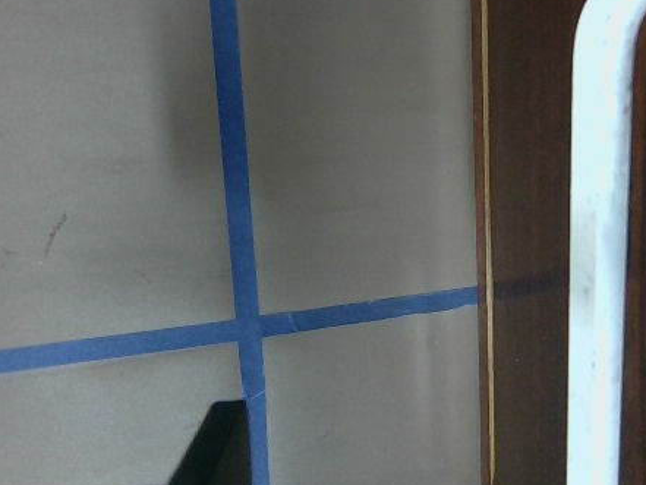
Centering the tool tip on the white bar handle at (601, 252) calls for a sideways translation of 3.2 centimetres to the right.
